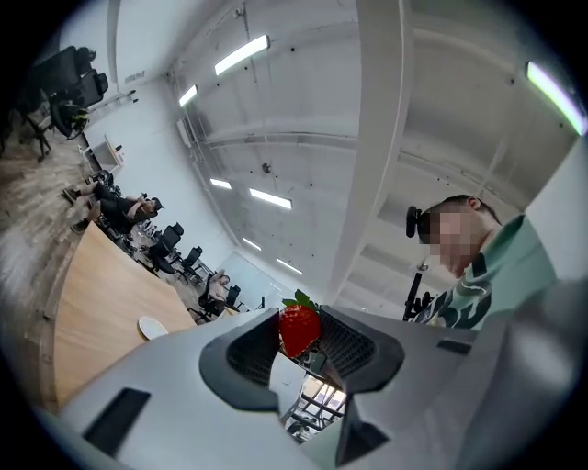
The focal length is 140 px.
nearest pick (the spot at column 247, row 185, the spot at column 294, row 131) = spot at column 294, row 131
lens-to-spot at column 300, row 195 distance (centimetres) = 351
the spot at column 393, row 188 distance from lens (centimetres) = 201
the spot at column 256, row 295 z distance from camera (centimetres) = 559
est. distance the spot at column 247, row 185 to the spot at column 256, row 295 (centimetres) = 444
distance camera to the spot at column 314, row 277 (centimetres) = 620
